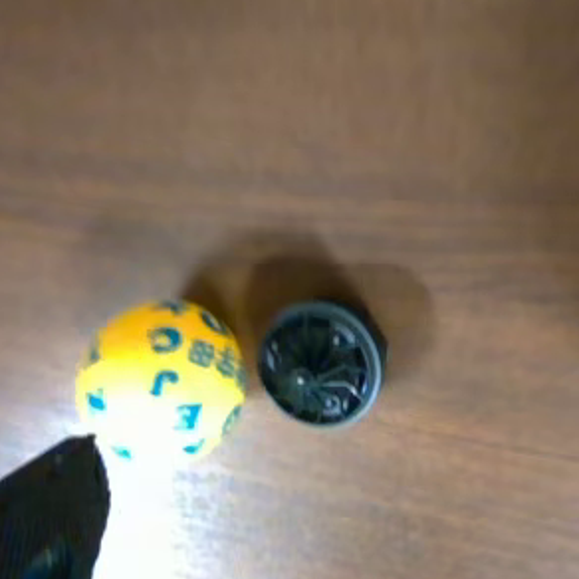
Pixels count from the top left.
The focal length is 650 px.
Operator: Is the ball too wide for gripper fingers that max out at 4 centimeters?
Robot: yes
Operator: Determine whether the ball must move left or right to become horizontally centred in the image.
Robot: right
